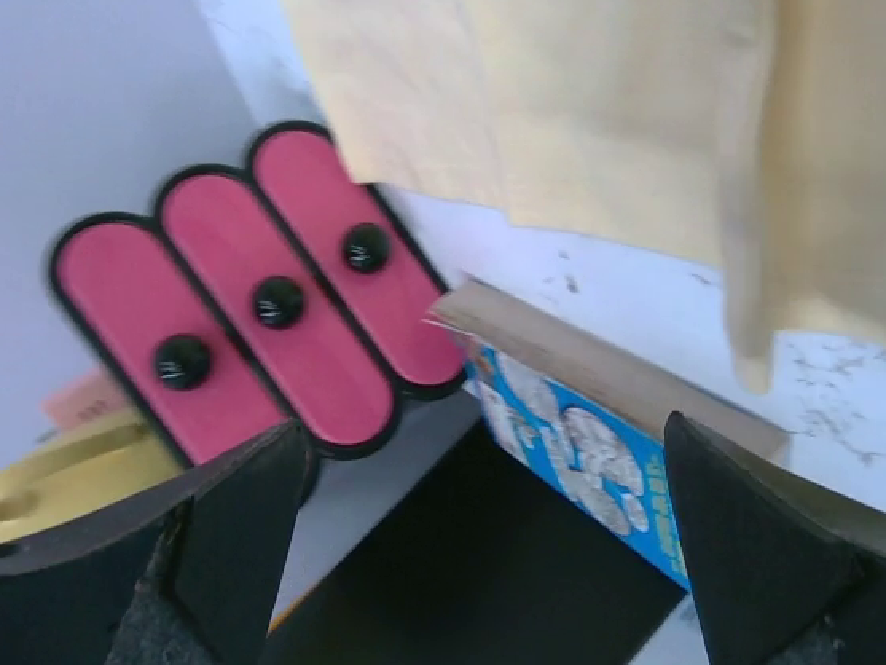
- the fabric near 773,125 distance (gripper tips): 106 mm
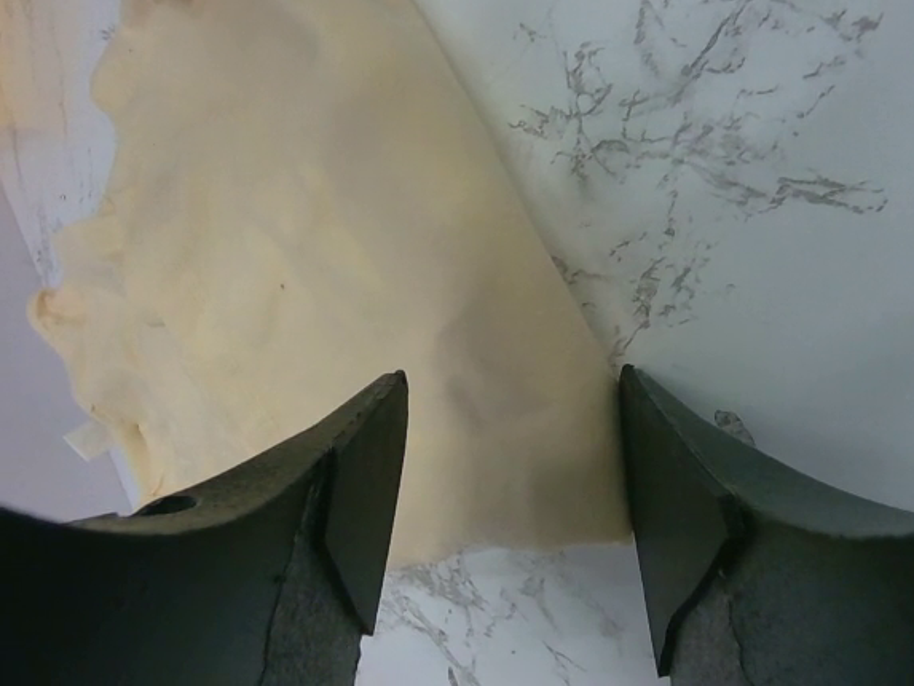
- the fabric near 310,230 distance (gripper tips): 97 mm
